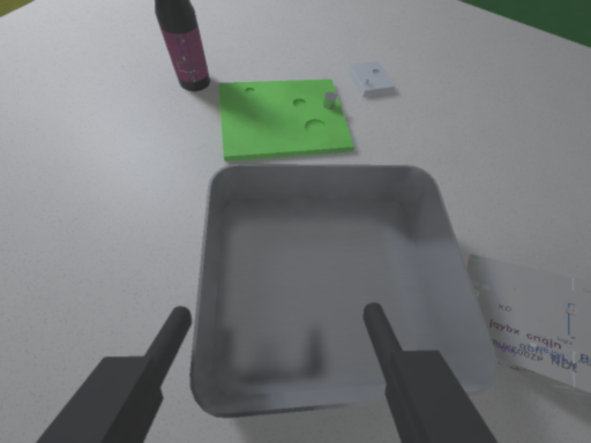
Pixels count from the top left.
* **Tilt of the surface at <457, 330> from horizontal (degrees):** 90
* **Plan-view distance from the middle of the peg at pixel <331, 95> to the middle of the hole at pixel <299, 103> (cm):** 4.1
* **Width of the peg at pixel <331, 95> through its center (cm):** 1.7
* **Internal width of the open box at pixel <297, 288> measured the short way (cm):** 19.2
